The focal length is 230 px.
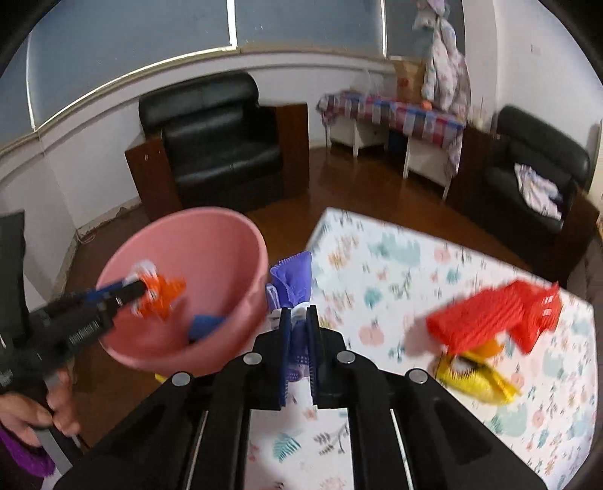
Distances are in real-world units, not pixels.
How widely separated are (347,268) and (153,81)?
1.656m

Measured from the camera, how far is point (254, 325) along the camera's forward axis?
0.198 m

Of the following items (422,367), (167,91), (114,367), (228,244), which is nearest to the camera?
(422,367)

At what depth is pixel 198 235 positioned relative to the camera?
30.7 centimetres

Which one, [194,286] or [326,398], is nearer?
[326,398]

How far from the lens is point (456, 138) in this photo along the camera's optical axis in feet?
3.107

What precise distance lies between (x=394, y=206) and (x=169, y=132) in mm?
1389

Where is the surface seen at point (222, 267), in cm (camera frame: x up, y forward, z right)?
(-1.7, 33.3, -11.4)

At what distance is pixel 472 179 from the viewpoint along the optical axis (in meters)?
0.963

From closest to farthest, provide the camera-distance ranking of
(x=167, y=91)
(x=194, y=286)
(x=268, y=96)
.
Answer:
(x=194, y=286)
(x=167, y=91)
(x=268, y=96)

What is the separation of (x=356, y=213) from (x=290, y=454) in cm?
116.3

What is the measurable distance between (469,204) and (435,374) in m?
1.308

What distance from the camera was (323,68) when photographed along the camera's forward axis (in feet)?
4.903

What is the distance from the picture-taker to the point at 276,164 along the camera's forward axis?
1087mm

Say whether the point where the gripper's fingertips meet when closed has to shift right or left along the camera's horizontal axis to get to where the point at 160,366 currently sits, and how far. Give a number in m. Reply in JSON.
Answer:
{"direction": "left", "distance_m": 0.108}

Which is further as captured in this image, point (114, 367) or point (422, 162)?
point (422, 162)

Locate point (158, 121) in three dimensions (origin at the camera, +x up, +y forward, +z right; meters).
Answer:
(0.803, 1.031, -0.847)

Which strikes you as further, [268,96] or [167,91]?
[268,96]

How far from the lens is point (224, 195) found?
3.480 ft

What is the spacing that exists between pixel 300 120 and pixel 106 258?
4.418ft

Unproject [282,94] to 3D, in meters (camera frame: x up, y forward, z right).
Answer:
(1.275, 1.517, -0.130)

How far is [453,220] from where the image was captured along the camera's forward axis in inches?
43.58

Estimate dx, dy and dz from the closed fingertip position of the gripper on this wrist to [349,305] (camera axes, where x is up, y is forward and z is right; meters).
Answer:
(-0.012, 0.091, 0.048)

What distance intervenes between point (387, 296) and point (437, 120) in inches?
53.36

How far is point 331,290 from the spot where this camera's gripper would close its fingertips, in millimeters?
108

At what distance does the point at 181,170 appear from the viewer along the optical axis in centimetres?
92.6

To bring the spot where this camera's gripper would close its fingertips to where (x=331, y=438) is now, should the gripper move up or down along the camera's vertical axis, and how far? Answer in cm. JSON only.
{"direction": "down", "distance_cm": 10.0}
